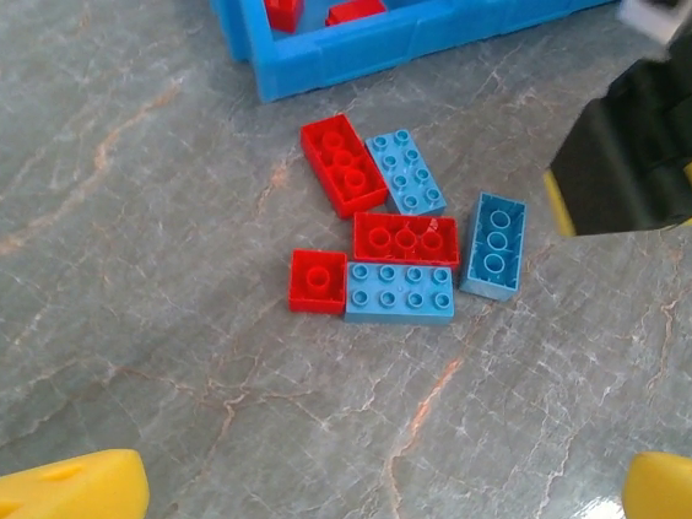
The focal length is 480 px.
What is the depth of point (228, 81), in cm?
34.5
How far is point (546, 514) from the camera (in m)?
0.269
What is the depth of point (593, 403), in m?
0.296
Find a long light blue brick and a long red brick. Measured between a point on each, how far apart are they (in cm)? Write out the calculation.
Long light blue brick: pixel (401, 292), depth ≈ 28.3 cm
Long red brick: pixel (344, 165), depth ≈ 31.8 cm
Offset in the image plane ≈ 9.2 cm
Depth offset = 31.8 - 28.3 = 3.5 cm
Distance = sqrt(offset in the image plane^2 + depth offset^2) = sqrt(9.2^2 + 3.5^2) = 9.8 cm
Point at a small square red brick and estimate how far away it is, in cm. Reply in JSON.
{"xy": [318, 280], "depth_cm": 27.9}
